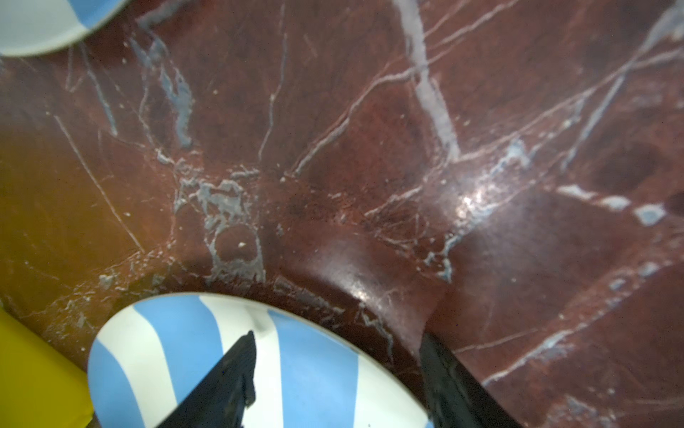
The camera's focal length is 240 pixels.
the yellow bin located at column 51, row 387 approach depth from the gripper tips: 0.022 metres
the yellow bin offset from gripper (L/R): left 0.166 metres
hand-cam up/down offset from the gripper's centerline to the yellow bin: down 0.063 metres
